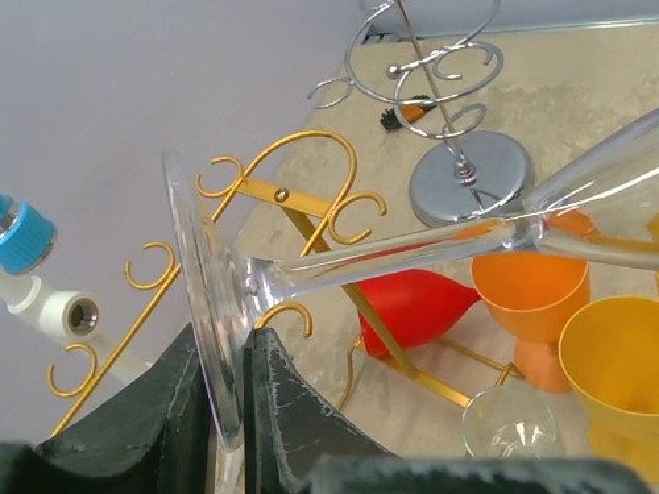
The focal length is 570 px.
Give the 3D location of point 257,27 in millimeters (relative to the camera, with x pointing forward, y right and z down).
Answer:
(814, -106, -320)

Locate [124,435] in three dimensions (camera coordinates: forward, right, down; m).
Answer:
(0.075, -0.028, 0.026)

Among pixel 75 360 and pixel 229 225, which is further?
pixel 229 225

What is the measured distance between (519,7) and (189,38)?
499 mm

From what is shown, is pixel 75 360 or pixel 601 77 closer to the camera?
pixel 75 360

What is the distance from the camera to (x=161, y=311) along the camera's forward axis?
2.497 feet

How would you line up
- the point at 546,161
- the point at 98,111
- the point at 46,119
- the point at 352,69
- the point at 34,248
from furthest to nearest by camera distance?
the point at 352,69 > the point at 546,161 > the point at 98,111 > the point at 46,119 > the point at 34,248

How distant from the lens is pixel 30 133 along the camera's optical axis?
0.579 m

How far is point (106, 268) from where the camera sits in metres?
0.682

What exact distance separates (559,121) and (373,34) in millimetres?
443

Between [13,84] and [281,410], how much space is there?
602mm

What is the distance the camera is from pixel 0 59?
54.3 centimetres

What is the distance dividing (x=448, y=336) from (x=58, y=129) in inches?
19.09

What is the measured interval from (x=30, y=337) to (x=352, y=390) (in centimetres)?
37.2

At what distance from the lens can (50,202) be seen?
61.0cm

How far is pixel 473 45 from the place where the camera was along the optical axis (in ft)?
2.744

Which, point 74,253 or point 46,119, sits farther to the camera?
point 74,253

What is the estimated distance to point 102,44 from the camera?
2.060 ft

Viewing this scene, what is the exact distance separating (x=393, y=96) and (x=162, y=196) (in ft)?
1.222

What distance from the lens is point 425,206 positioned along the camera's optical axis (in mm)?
710

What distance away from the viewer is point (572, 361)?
0.405 metres

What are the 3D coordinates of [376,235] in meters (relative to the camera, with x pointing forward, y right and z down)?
(0.740, 0.057, -0.015)

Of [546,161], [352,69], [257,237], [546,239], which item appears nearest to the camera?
[546,239]
